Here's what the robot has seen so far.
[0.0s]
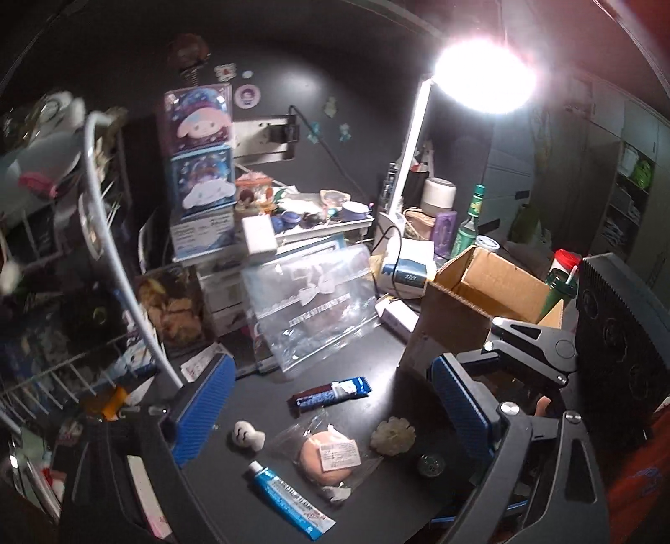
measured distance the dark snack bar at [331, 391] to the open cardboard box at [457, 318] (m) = 0.193
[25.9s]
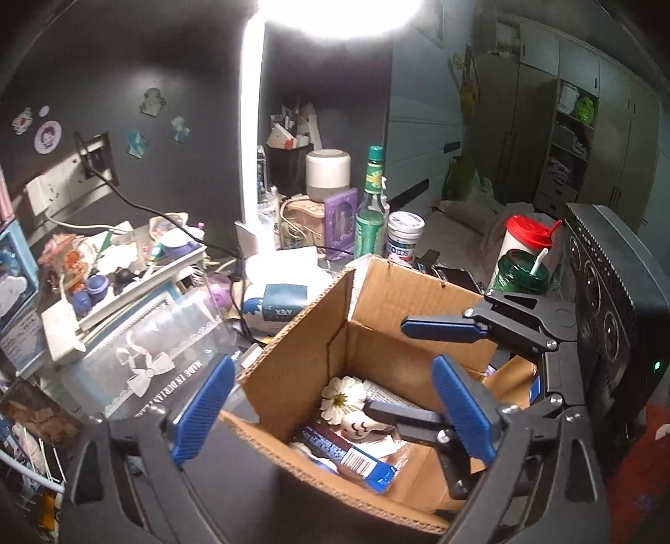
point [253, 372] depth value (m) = 0.143
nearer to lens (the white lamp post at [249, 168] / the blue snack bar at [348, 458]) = blue snack bar
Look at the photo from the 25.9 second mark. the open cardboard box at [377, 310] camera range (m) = 0.251
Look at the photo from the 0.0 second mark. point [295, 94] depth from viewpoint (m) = 0.417
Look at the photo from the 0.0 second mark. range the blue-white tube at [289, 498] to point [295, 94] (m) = 0.663
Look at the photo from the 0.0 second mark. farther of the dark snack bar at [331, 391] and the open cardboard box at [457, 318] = dark snack bar
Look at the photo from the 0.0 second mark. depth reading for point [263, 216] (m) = 0.351
